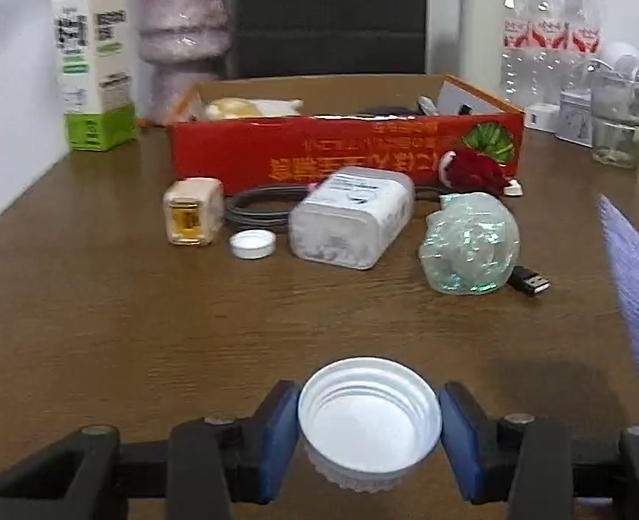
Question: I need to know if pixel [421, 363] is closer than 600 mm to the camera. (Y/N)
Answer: Y

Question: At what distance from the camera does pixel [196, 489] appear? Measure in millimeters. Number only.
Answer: 78

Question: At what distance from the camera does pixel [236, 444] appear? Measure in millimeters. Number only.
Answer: 104

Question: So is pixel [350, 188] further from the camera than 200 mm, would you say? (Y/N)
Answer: Y

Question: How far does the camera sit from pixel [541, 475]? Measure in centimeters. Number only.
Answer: 7.8

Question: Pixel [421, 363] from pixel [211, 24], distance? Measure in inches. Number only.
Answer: 23.3

